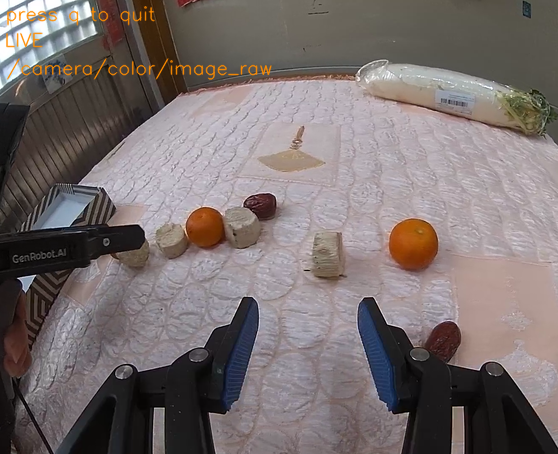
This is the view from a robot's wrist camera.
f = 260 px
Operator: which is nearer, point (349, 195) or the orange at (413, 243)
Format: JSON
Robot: {"answer": "orange at (413, 243)"}
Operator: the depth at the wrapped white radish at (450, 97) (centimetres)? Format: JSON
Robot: {"answer_cm": 28.0}
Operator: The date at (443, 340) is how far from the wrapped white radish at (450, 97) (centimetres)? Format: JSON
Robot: {"answer_cm": 34.0}
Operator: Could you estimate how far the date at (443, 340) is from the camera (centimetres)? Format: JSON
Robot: {"answer_cm": 11.0}
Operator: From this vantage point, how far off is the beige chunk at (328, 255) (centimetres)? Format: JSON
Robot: {"answer_cm": 15.2}
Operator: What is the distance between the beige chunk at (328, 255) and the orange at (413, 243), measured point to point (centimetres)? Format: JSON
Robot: {"answer_cm": 5.5}
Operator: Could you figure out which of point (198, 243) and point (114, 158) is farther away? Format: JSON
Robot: {"answer": "point (114, 158)"}
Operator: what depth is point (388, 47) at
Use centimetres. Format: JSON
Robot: {"answer_cm": 50.8}
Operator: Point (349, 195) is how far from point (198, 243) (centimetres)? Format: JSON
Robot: {"answer_cm": 13.6}
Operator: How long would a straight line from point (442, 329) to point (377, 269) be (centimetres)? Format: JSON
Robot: {"answer_cm": 6.3}
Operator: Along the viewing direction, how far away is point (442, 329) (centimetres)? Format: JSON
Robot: {"answer_cm": 11.6}
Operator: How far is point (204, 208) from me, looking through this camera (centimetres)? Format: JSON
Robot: {"answer_cm": 20.8}
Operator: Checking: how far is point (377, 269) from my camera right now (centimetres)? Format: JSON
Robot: {"answer_cm": 16.7}
